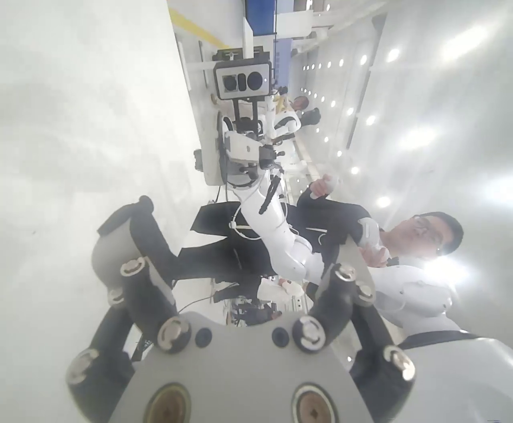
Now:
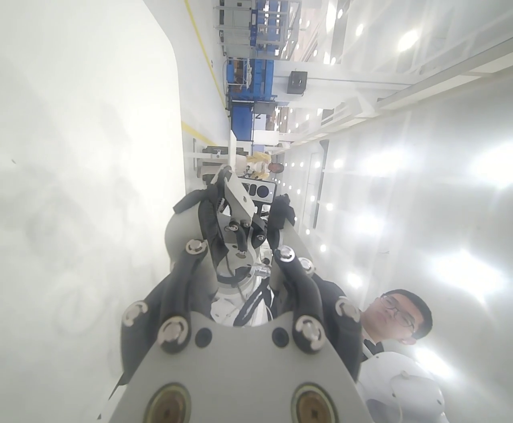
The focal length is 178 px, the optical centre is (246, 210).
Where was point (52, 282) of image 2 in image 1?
[75, 213]
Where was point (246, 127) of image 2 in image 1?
[266, 11]
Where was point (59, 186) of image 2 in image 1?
[36, 115]
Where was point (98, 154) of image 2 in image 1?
[67, 68]
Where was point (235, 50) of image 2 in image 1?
out of view
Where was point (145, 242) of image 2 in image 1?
[159, 174]
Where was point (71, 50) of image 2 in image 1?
out of view
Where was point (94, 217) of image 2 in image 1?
[94, 150]
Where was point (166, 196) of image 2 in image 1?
[171, 121]
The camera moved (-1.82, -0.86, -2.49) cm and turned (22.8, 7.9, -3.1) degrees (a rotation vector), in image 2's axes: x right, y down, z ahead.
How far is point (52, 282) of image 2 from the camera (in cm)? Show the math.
Same point in image 1: (75, 213)
Lens distortion: small
Corrected for the turn = (75, 213) rotated by (-22.8, -7.9, 3.1) degrees = (-1, 283)
Shift in x = -1 − 52 = -53 px
Pixels from centre = -1 − 246 = -247 px
Depth = (focal length × move right − pixels from centre × move ahead) ÷ shift = (178 × (-1.82) − (-247) × (-2.49)) ÷ (-53) = (-323.96 − 615.03) ÷ (-53) = -938.99 ÷ (-53) = 17.7 cm
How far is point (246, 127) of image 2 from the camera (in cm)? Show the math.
Same point in image 1: (266, 11)
Lens distortion: small
Corrected for the turn = (266, 11) rotated by (-22.8, -7.9, 3.1) degrees = (245, 127)
Shift in x = 245 − 246 = -1 px, too small to triangulate
Depth by eye ≈ 577.1 cm
